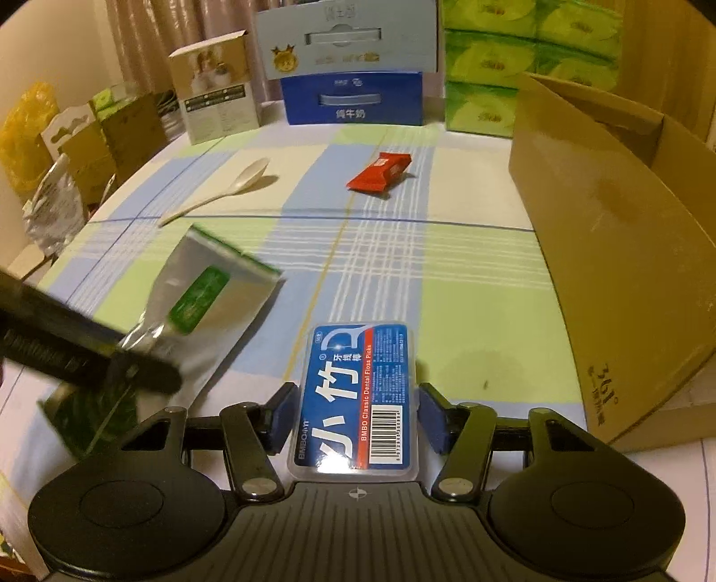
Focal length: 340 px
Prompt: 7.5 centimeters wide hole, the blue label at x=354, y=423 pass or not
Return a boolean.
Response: true

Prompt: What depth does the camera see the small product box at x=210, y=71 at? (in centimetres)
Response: about 40.6 centimeters

